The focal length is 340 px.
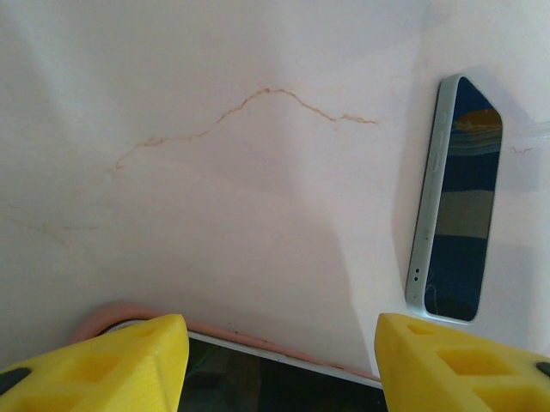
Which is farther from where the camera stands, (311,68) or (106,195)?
(311,68)

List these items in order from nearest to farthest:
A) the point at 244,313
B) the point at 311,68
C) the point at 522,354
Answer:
the point at 522,354 < the point at 244,313 < the point at 311,68

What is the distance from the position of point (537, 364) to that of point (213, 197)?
9.5 centimetres

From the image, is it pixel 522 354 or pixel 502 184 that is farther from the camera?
pixel 502 184

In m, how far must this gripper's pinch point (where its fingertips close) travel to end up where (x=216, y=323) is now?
0.034

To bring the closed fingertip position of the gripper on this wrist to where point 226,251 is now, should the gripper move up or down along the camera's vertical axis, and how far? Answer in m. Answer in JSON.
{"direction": "up", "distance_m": 0.018}

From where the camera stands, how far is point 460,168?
8.06 inches

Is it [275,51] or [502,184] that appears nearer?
[275,51]

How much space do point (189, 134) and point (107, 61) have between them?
0.102ft

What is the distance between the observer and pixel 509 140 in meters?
0.280

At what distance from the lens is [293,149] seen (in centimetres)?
14.0

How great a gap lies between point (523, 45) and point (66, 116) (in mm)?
369

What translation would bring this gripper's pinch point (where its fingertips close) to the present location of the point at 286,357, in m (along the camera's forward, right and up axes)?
(0.039, 0.003, -0.025)

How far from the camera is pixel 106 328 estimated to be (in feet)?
0.314

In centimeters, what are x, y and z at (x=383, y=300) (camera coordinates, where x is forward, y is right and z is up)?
(17.6, 5.7, -5.0)

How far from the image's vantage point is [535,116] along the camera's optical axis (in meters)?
0.321

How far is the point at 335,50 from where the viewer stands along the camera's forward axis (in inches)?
6.10

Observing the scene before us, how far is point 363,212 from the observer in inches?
6.54

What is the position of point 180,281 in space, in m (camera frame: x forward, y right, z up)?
(0.111, -0.031, -0.025)

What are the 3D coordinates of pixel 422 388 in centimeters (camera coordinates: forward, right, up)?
(6.5, 2.8, -3.5)

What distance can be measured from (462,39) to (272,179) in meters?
0.193

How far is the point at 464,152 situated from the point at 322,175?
114mm

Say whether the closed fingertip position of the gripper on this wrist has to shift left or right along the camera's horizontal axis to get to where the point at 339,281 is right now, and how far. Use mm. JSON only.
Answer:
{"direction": "right", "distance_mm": 28}

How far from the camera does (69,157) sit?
0.092 meters

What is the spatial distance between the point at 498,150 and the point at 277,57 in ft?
0.617

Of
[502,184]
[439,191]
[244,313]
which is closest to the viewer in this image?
[244,313]

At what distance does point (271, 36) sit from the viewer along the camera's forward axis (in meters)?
0.133
